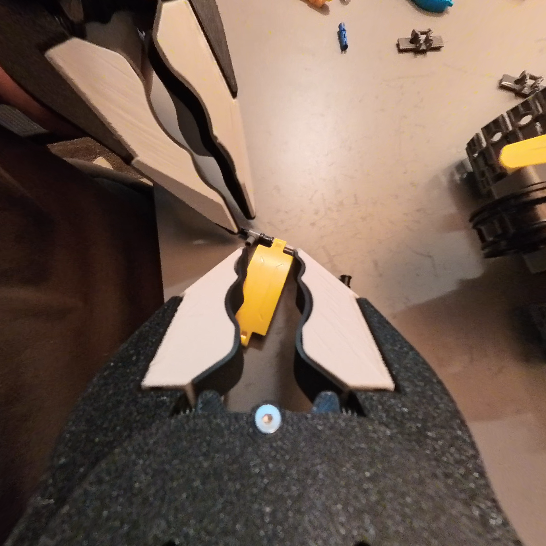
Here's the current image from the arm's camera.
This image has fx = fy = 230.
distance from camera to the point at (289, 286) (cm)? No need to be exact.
15 cm.
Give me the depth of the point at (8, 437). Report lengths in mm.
Close to 106 mm.
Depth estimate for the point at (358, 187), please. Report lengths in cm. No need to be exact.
It's roughly 17 cm from the lens.
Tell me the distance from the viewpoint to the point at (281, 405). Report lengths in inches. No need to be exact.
5 in or so.
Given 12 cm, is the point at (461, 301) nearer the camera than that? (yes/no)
no
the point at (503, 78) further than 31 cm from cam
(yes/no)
no
